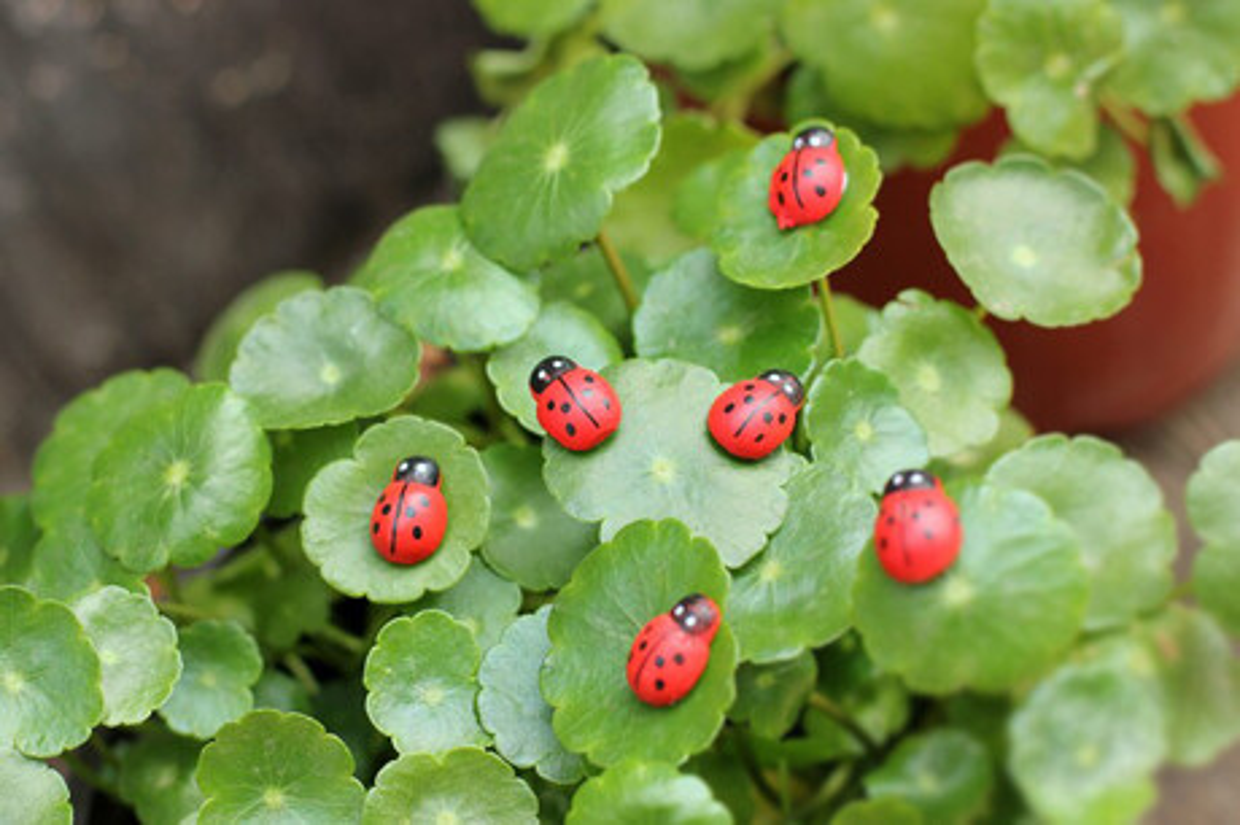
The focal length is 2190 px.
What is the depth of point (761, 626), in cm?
24.7
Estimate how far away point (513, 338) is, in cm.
27.3
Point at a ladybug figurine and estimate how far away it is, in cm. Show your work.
Location: (917, 527)
Opposite edges: (915, 470), (917, 583)
Apparent span = sqrt((917 - 915)**2 + (583 - 470)**2) = 113 px
True span ~ 1.2 cm
Distance = focal length * true span / apparent span = 2190 * 1.2 / 113 = 23.3 cm
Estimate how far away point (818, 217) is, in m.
0.26
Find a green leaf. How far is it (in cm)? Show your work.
Location: (672, 465)
Opposite edges: (548, 440), (783, 510)
Apparent span = sqrt((783 - 548)**2 + (510 - 440)**2) = 245 px
True span ~ 2.9 cm
Distance = focal length * true span / apparent span = 2190 * 2.9 / 245 = 25.9 cm
